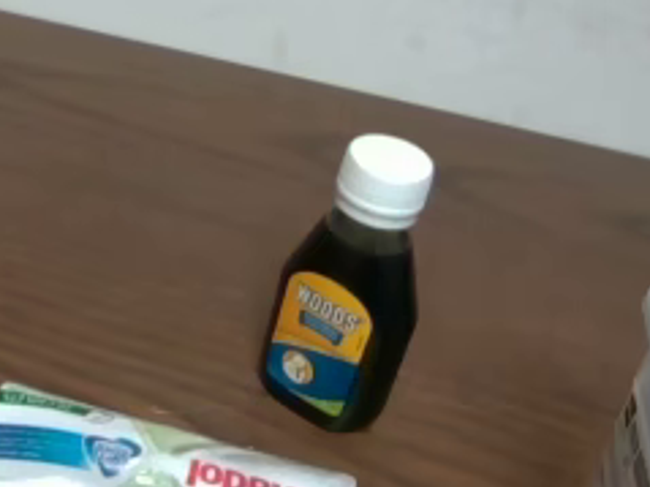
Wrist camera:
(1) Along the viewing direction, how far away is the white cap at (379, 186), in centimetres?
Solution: 29.0 centimetres.
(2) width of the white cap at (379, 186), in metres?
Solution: 0.029 metres.
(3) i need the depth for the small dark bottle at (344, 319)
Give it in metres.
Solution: 0.314 metres.
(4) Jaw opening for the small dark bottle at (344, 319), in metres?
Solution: 0.046 metres.
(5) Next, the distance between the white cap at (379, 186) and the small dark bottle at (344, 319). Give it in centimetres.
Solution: 5.3 centimetres.
